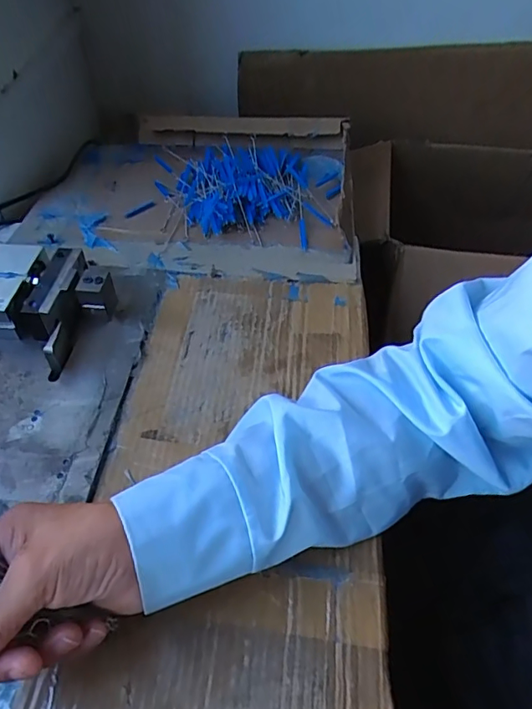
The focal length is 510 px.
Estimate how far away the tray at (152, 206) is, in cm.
63.7
